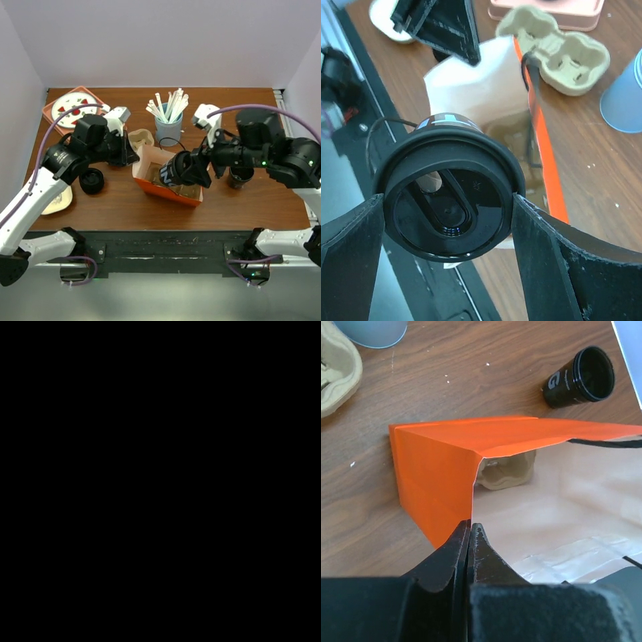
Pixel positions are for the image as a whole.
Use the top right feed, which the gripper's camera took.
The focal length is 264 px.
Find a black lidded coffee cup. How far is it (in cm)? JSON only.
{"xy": [449, 194], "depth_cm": 14.5}
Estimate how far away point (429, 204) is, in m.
0.147
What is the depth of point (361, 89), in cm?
58.9
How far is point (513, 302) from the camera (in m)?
0.480
